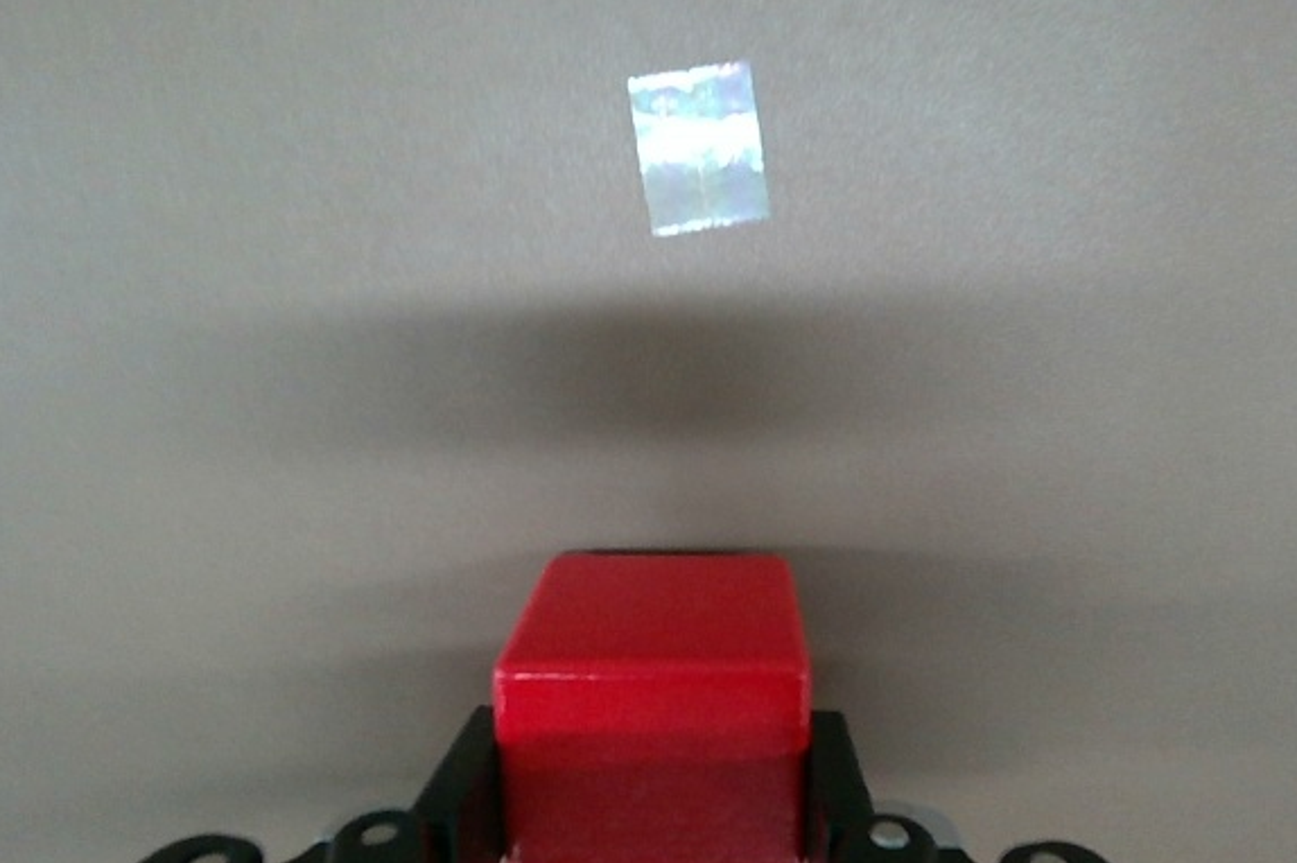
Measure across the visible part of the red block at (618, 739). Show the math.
Actual size ≈ 5.0 cm
Endpoints: (498, 739), (807, 739)
Size in pixels = 807 - 498 = 309 px
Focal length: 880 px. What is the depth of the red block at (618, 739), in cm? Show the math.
Distance from the camera = focal length * actual size / size in pixels = 880 * 5.0 / 309 = 14.2 cm
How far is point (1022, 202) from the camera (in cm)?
17.0
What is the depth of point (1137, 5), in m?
0.163
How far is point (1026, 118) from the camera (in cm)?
16.7
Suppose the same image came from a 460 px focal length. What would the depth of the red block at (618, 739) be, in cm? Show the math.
Distance from the camera = focal length * actual size / size in pixels = 460 * 5.0 / 309 = 7.4 cm
